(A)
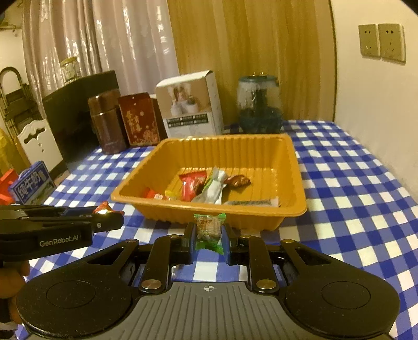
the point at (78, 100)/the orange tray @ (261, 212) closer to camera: the orange tray @ (261, 212)
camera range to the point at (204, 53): 491 mm
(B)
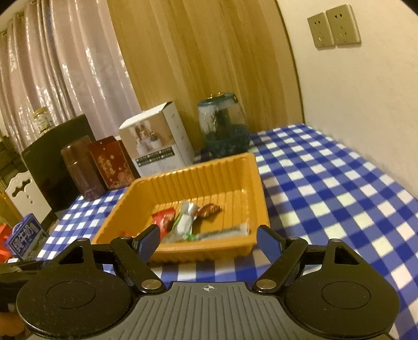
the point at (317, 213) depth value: 274 mm
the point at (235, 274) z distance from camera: 234 mm
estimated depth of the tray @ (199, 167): 389 mm
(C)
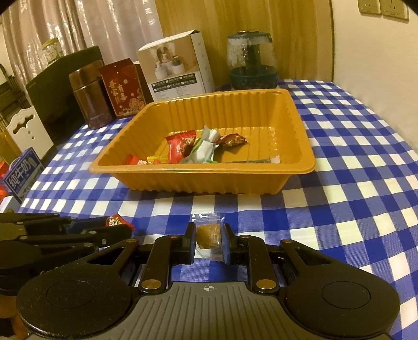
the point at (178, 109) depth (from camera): 358 mm
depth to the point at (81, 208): 273 mm
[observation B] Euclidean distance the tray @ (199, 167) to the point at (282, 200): 172 mm
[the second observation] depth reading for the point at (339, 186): 302 mm
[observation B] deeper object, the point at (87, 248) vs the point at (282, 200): the point at (282, 200)
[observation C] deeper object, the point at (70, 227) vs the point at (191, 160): the point at (191, 160)
